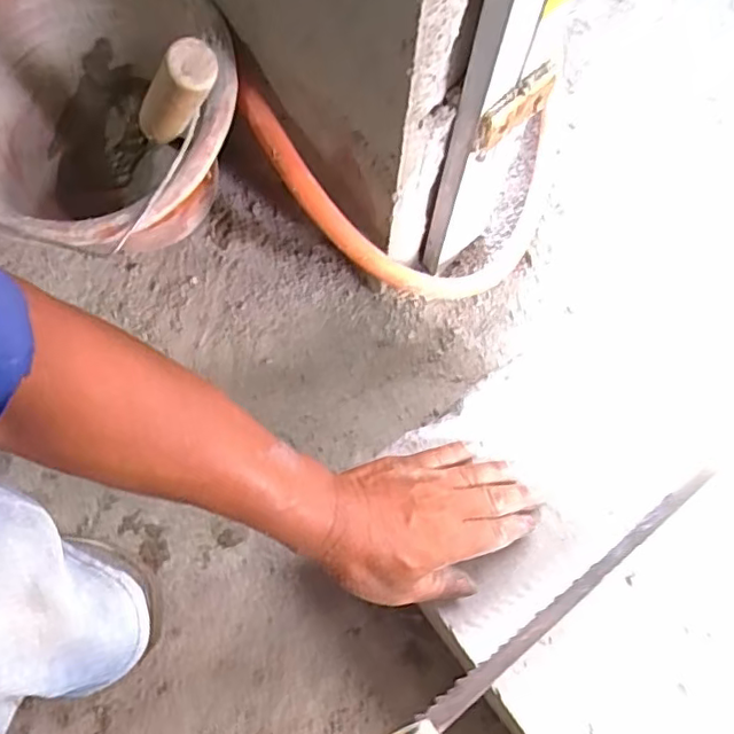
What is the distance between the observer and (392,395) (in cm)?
62.0

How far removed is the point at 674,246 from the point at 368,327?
33.3cm

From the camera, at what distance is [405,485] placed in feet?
1.46

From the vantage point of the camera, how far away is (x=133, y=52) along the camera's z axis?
0.62 meters

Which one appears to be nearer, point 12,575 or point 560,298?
point 12,575

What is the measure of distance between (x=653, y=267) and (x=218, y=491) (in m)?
0.52

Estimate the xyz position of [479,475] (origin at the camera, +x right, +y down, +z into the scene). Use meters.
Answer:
(0.081, 0.078, 0.476)

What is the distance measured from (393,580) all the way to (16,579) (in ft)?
0.80

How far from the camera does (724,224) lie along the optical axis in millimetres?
694

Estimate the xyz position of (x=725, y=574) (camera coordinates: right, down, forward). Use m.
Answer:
(0.262, 0.151, 0.485)

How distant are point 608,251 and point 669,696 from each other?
41.3cm

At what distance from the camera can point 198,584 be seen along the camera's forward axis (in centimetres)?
56.6

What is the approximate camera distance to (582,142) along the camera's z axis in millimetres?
715

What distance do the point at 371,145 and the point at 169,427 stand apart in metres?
0.26

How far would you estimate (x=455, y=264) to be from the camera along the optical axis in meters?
0.66

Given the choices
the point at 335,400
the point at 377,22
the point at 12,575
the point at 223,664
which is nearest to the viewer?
the point at 12,575

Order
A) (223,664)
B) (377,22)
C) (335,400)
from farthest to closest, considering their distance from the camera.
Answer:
(335,400), (223,664), (377,22)

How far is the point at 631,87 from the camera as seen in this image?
74.7 centimetres

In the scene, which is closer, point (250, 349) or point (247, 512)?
point (247, 512)

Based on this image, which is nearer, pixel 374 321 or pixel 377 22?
pixel 377 22

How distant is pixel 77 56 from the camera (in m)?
0.61

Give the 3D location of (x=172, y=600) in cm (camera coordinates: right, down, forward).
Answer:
(-16.4, 19.7, 56.1)

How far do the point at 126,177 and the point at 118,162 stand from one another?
1.6 cm
